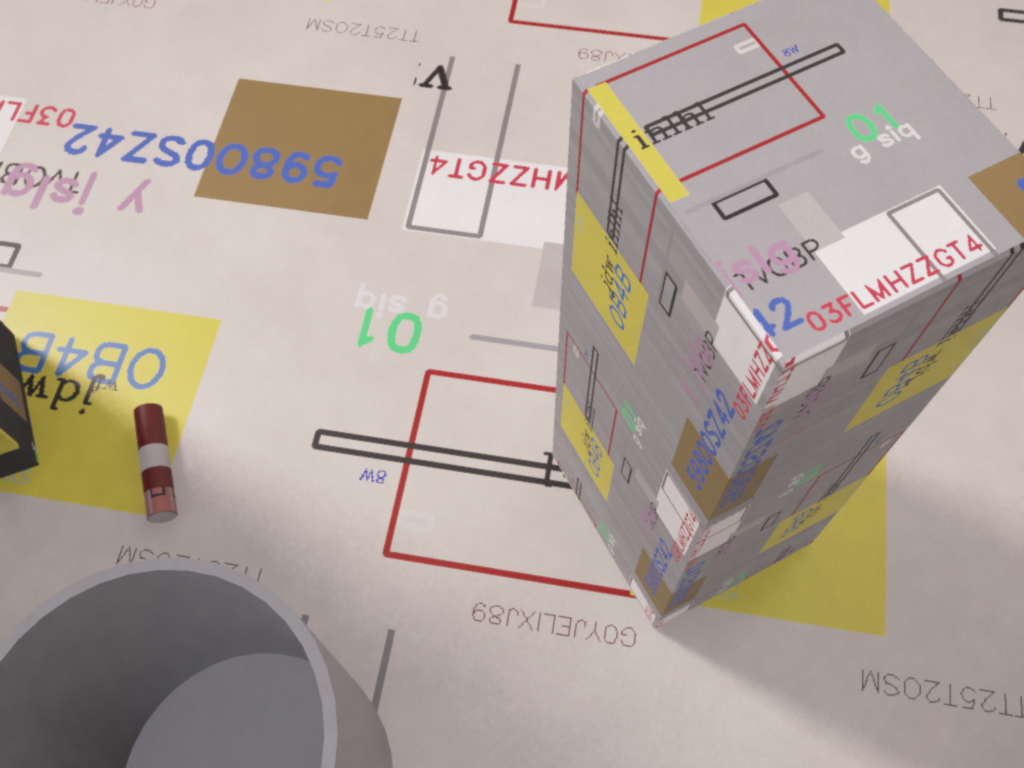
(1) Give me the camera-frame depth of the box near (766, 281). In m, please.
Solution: 0.173 meters
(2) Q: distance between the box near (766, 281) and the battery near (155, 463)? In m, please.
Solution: 0.256 meters
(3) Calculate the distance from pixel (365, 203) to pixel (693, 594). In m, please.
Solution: 0.212 meters
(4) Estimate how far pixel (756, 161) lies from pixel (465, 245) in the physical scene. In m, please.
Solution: 0.235 meters
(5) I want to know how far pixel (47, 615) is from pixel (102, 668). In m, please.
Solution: 0.046 meters
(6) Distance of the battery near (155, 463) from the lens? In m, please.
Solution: 0.357 meters
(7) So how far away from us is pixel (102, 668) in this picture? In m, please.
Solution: 0.279 meters
